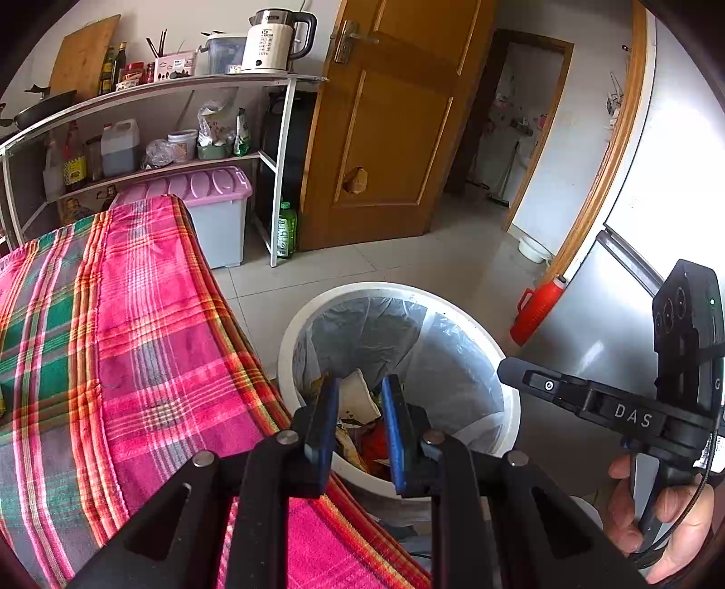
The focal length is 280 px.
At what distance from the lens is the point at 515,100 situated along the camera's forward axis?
2120 millimetres

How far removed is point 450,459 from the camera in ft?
0.215

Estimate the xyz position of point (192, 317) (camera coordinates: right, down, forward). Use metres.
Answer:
(-0.123, 0.004, 0.181)

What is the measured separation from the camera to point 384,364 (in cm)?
39.8

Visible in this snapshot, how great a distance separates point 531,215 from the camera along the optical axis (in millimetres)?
1903

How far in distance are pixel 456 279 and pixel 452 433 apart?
111.3 cm

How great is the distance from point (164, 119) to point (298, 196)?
28.03 inches

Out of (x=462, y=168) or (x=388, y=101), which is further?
(x=462, y=168)

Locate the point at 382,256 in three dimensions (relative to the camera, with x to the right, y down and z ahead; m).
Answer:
(0.114, -0.262, 1.298)

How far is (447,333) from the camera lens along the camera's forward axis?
1.092ft

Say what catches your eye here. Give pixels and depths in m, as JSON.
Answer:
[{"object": "pink-lidded box", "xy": [212, 212], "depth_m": 0.784}, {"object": "green bottle", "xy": [286, 229], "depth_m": 1.016}]

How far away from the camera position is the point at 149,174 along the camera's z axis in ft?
2.370

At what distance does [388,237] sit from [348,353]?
113.9 cm

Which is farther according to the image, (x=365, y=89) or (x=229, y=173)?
(x=229, y=173)

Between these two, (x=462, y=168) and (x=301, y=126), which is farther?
(x=462, y=168)

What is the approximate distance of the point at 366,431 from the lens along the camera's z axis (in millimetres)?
351

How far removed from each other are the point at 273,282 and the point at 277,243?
0.568 feet

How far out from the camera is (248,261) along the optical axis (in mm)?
1050
